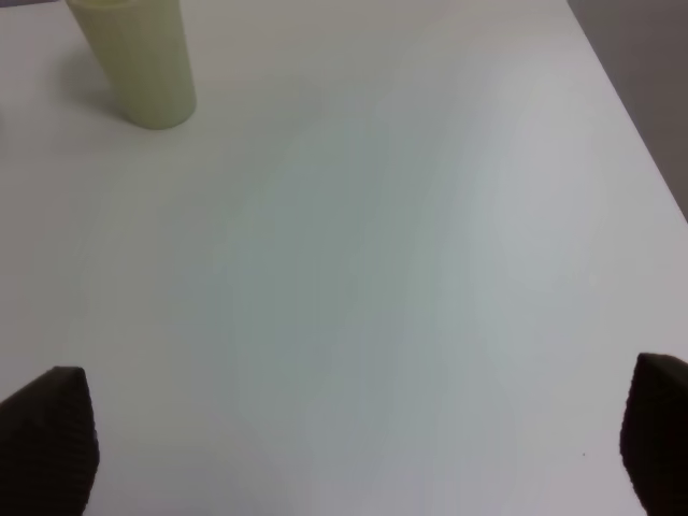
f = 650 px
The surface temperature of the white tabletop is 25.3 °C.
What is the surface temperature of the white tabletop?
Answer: 25.3 °C
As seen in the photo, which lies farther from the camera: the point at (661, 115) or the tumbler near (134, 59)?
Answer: The point at (661, 115) is more distant.
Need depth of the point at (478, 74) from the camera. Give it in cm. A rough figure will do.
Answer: 55 centimeters from the camera.
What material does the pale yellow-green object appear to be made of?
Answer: It appears to be made of plastic.
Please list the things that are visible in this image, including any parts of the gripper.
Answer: A cup, a white tabletop, two black gripper fingers
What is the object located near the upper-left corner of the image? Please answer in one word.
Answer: Cup
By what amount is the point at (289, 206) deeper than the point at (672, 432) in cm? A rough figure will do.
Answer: by 35 centimeters
